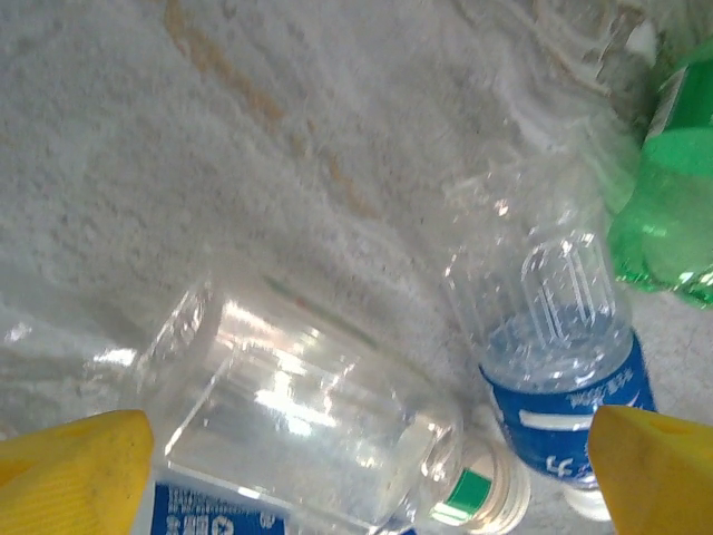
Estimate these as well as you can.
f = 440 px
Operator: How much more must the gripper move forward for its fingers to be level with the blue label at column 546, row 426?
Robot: Roughly 5.5 cm.
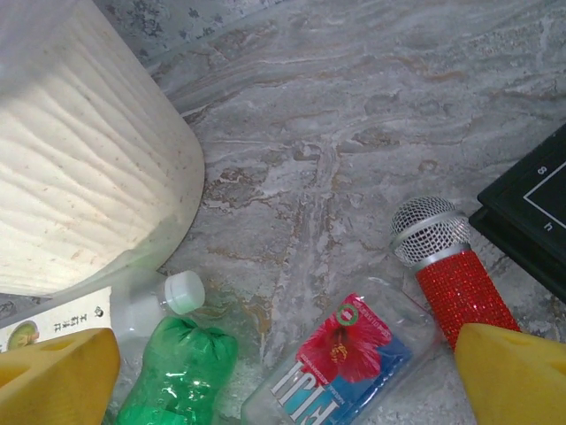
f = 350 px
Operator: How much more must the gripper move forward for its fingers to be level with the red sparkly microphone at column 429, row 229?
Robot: Roughly 11.2 cm.
